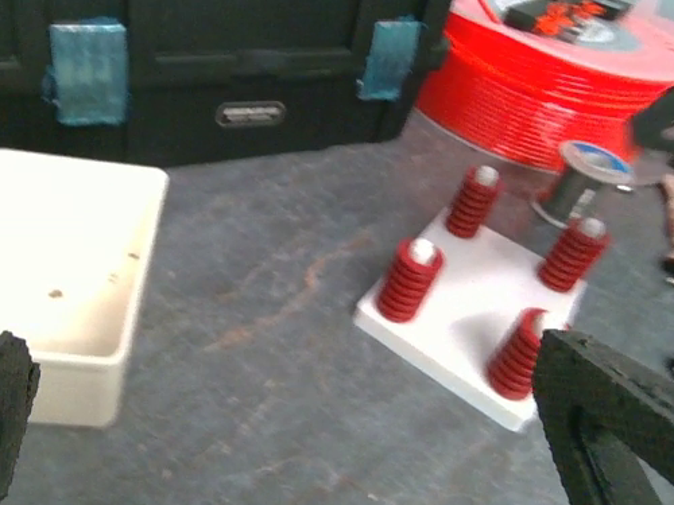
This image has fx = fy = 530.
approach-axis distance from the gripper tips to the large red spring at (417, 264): 20.1 cm
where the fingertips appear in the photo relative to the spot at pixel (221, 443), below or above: above
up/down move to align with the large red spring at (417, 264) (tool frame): down: 10.2 cm
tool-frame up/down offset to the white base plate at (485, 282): down: 15.4 cm
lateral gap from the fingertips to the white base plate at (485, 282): right: 14.7 cm
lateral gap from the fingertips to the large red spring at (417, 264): right: 7.7 cm
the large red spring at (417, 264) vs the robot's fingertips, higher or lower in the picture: higher
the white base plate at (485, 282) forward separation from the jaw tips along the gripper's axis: 25.9 cm
